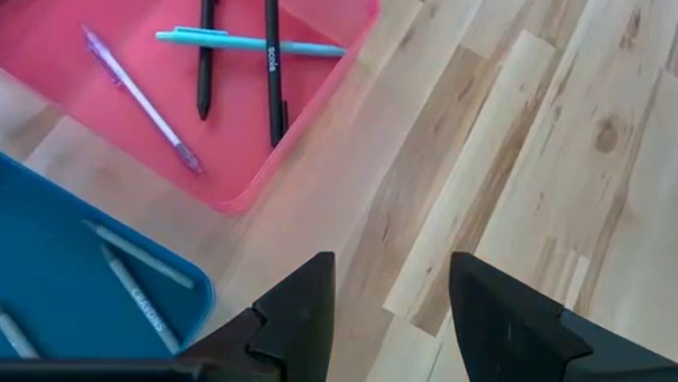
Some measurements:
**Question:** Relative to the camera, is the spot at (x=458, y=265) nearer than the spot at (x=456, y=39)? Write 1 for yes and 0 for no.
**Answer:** 1

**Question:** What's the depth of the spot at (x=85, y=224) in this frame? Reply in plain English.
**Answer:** Roughly 12.0 in from the viewpoint.

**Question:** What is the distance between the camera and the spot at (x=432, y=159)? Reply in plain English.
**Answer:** Depth: 13.6 in.

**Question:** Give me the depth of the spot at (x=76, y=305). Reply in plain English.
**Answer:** Depth: 11.4 in.

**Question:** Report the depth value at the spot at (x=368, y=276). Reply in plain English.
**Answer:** I'd estimate 12.4 in.

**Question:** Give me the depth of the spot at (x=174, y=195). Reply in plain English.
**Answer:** Estimated at 12.5 in.

